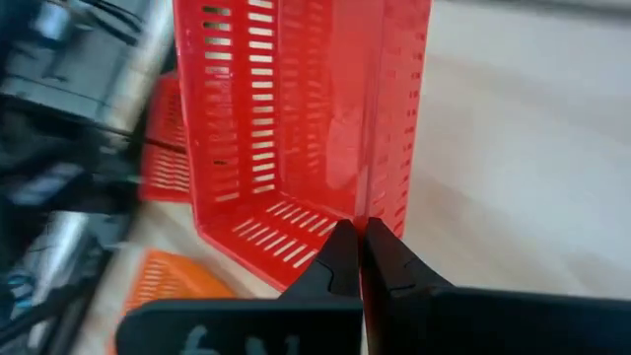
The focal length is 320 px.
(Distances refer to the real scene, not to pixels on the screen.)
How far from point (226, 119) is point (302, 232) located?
0.244 feet

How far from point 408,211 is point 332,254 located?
0.627 feet

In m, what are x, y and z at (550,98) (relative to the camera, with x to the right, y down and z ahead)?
(0.155, -0.054, 0.214)

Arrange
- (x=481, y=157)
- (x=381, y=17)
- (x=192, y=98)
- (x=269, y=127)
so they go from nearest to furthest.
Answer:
(x=381, y=17)
(x=192, y=98)
(x=269, y=127)
(x=481, y=157)

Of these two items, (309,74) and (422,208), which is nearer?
(309,74)

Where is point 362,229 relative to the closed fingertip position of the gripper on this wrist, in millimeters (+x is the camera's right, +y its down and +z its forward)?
(2, -3, -11)

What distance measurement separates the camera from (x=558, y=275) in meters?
0.202

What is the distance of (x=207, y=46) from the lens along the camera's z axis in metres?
0.161

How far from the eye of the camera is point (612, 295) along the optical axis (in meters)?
0.188

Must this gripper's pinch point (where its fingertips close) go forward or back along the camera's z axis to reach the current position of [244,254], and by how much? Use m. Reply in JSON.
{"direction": "forward", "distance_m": 0.043}

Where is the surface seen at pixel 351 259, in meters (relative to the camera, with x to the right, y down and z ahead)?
(0.007, 0.019, 0.074)

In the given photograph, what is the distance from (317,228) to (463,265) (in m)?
0.122

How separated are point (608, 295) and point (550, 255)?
34 mm

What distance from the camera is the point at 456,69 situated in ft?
0.815

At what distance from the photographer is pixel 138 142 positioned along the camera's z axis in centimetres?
46.9

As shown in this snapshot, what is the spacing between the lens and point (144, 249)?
438 mm

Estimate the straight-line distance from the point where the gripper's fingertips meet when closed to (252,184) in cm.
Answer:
9.8

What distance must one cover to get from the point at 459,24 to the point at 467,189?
0.429ft

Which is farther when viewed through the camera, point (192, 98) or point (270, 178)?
point (270, 178)

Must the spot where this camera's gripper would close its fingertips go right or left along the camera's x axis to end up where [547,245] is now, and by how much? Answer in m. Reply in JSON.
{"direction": "right", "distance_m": 0.137}

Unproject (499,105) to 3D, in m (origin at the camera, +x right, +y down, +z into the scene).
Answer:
(0.129, -0.053, 0.230)

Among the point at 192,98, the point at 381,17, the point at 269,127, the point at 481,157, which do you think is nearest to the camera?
the point at 381,17

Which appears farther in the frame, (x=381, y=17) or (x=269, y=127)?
(x=269, y=127)

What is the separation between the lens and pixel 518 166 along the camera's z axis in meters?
0.220

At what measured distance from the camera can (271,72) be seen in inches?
7.33

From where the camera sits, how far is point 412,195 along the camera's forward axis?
255mm

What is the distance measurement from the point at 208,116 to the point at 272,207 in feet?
0.208
